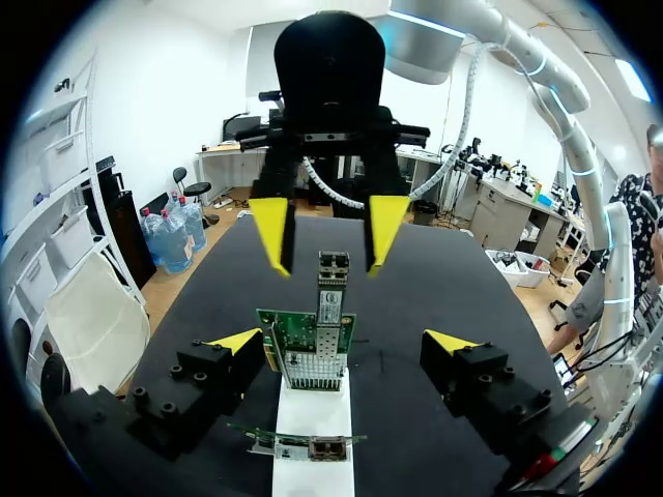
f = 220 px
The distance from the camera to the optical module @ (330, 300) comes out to 13.2 centimetres.
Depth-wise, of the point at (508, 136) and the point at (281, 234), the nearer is the point at (281, 234).
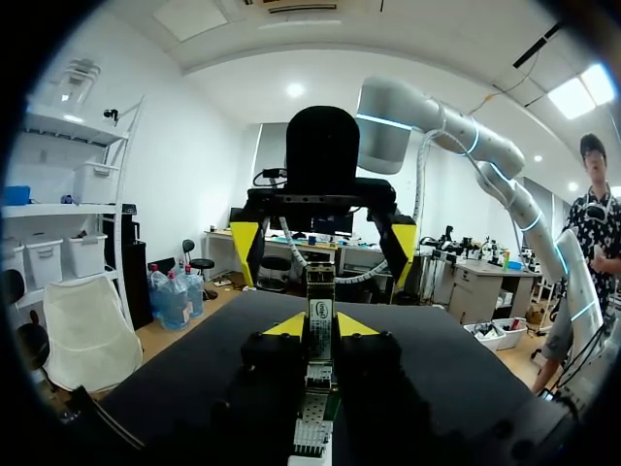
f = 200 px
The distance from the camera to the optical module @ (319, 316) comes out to 11.7 centimetres.
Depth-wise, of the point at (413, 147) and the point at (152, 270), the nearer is the point at (152, 270).
